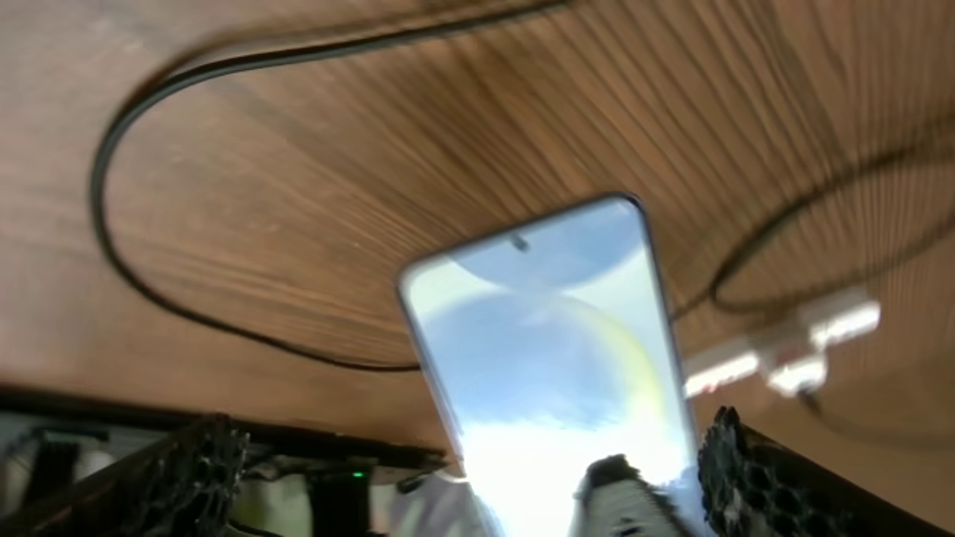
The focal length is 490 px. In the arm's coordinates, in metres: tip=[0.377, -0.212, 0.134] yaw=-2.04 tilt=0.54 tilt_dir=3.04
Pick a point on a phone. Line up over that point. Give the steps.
Phone: pixel (534, 306)
Where the gripper would land: (398, 47)
Error right in the picture ~ 0.026 m
Error up in the picture ~ -0.025 m
Picture right, in the arm's axes = (cos(yaw), sin(yaw)) = (cos(-2.04), sin(-2.04)) = (-0.452, -0.892)
Picture up, in the arm's axes = (-sin(yaw), cos(yaw)) = (0.892, -0.452)
Move = error right * picture right + error up * picture up = 0.026 * (-0.452, -0.892) + (-0.025) * (0.892, -0.452) = (-0.034, -0.012) m
New position = tip + move = (0.377, -0.212) + (-0.034, -0.012) = (0.343, -0.224) m
Length of the move = sqrt((-0.034)**2 + (-0.012)**2) = 0.036 m
Lined up already (within 0.02 m)? 0.036 >= 0.02, so no
